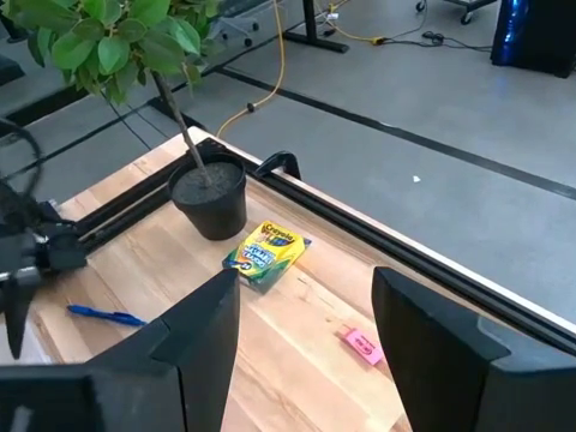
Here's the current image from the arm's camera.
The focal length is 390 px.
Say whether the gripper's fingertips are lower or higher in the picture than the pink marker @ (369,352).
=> Higher.
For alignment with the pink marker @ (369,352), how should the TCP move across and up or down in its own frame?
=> Right by 9.9 cm, then down by 25.1 cm.
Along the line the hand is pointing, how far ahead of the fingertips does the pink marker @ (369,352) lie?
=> ~27.2 cm.
